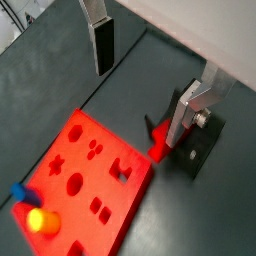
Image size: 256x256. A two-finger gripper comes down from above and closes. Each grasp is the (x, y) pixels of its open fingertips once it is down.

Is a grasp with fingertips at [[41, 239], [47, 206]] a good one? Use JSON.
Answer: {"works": true}

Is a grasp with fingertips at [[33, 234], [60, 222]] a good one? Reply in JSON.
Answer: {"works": true}

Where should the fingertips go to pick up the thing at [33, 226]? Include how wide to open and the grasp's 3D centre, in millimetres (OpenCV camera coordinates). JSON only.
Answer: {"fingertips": [[42, 242], [51, 203]], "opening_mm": 51, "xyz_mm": [-147, 132, 292]}

